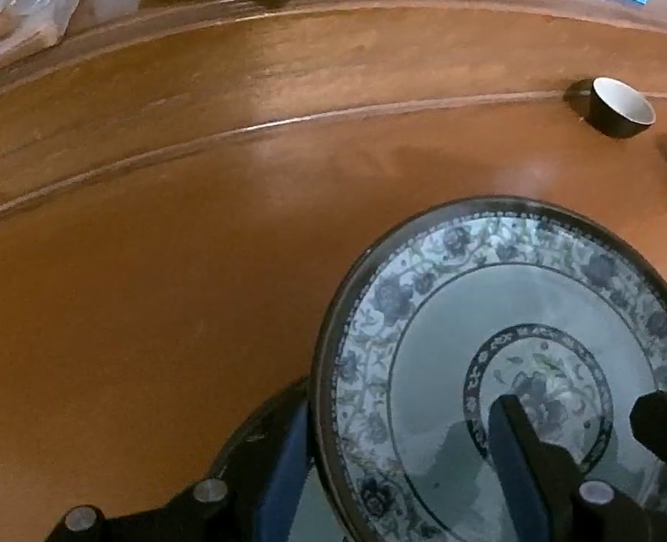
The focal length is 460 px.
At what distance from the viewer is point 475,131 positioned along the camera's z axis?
0.966 feet

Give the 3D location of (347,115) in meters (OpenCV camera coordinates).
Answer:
(0.007, -0.104, 0.291)

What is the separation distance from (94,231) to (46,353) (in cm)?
7.6

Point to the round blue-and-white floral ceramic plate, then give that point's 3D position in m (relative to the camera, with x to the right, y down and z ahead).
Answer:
(516, 375), at (0.060, 0.035, 0.138)

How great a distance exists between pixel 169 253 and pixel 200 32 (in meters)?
0.120

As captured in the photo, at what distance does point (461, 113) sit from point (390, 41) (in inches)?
3.25

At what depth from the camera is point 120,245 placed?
0.234m

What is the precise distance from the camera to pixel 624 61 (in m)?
0.308

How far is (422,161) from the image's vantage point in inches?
10.81

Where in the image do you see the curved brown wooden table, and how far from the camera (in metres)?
(124, 242), 0.235 metres

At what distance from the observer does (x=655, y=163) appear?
0.983 ft

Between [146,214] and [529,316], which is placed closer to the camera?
[529,316]

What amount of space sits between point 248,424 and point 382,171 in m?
0.165

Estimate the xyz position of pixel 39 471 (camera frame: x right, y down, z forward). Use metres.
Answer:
(-0.146, 0.092, 0.169)

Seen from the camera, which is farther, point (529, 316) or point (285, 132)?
point (285, 132)

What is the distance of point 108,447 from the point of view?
0.179 m

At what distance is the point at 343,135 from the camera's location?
28.2cm

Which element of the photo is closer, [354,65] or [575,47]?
[354,65]

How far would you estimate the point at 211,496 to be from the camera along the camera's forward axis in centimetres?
7.6
